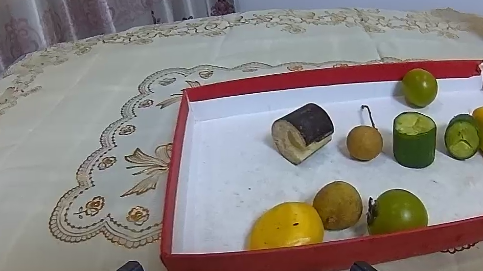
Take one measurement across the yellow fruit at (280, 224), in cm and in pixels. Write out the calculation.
True size ≈ 4.1 cm
Opposite edges: (252, 227), (321, 221)
Size in the image = √((321 - 252)² + (227 - 221)²) = 69 px
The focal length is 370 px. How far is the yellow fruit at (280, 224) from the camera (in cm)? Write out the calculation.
Distance = focal length · true size / size in the image = 370 · 4.1 / 69 = 22.0 cm
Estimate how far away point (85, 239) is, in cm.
24.5
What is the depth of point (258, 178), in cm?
26.9
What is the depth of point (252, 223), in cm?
23.7
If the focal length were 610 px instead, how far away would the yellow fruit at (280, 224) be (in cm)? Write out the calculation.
Distance = focal length · true size / size in the image = 610 · 4.1 / 69 = 36.2 cm
